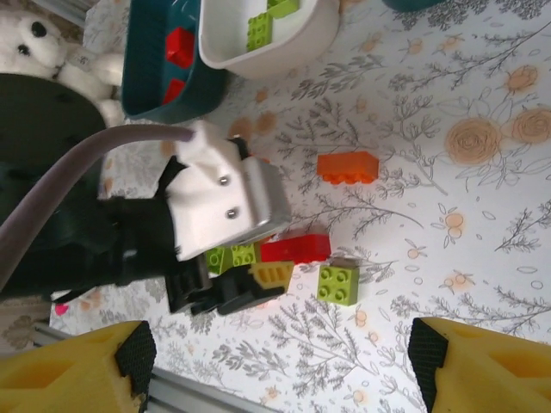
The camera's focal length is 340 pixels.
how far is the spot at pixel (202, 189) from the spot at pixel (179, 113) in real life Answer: 28.1 centimetres
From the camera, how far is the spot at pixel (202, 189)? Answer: 19.6 centimetres
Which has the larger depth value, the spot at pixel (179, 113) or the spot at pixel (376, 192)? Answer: the spot at pixel (179, 113)
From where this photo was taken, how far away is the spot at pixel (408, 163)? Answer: 29.6 centimetres
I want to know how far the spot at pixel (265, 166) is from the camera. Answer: 19.1 centimetres
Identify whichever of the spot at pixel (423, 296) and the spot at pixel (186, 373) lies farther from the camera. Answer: the spot at pixel (186, 373)
